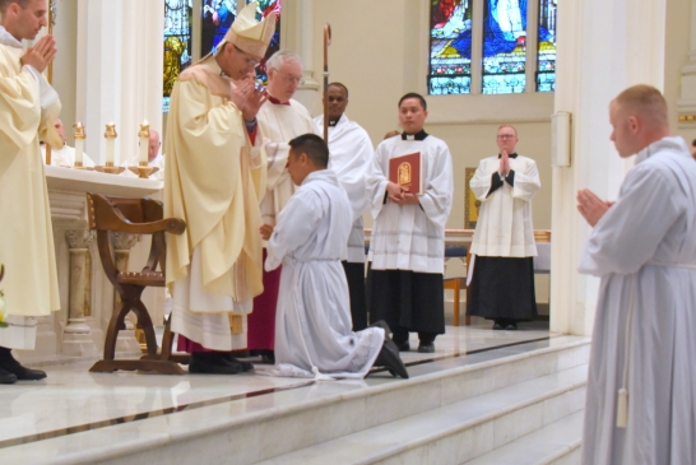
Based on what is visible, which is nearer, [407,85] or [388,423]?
[388,423]

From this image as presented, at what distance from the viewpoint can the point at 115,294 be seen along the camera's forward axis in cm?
660

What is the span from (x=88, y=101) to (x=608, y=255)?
18.2 ft

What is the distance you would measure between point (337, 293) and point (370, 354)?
1.17ft

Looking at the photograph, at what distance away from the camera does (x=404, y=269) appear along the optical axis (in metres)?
7.70

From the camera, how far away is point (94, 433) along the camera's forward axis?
3.50m

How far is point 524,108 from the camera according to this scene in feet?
45.3

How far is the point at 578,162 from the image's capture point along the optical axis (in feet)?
30.6

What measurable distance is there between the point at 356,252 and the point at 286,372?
1.64 metres

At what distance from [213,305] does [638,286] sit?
7.53ft

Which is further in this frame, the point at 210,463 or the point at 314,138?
the point at 314,138

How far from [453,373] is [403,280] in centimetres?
184

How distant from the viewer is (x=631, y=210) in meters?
3.70

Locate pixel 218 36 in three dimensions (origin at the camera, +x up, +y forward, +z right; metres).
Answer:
(2.69, 14.90, -1.77)

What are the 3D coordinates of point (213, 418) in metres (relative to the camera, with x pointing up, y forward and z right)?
(-0.67, 3.93, -0.49)

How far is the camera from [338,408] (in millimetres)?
4694

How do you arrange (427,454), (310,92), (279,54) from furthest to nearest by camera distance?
(310,92) → (279,54) → (427,454)

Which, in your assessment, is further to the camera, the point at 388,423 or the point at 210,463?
the point at 388,423

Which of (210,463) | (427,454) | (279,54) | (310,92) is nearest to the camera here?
(210,463)

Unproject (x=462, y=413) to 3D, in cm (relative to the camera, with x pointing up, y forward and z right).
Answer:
(-93, 565, 59)

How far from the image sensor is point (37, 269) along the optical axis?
478 cm

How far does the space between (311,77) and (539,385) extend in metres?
7.82

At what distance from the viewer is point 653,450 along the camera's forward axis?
3694 mm
